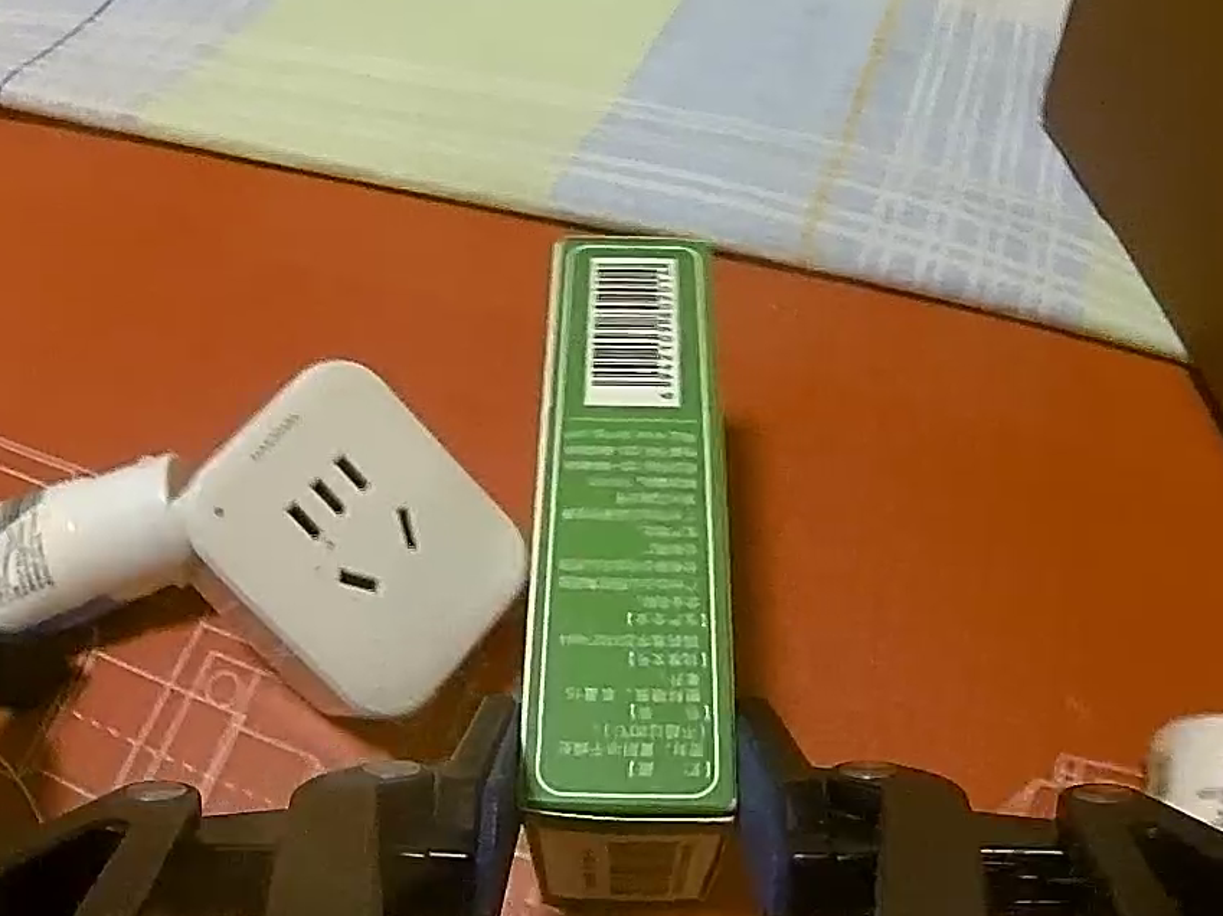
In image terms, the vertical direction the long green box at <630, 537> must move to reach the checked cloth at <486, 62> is up.
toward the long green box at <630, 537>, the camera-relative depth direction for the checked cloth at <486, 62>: closer
